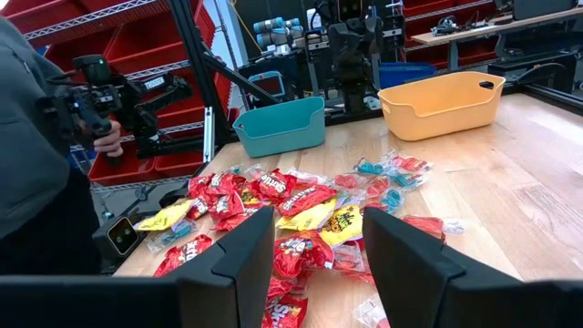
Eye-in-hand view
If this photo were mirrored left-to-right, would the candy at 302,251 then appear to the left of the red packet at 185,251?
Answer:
Yes.
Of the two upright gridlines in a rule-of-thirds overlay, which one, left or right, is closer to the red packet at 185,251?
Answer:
Left.
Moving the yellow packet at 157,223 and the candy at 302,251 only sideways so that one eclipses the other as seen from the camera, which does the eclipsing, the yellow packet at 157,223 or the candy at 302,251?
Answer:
The candy.
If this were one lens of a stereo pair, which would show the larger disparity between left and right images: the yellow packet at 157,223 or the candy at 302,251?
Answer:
The candy.
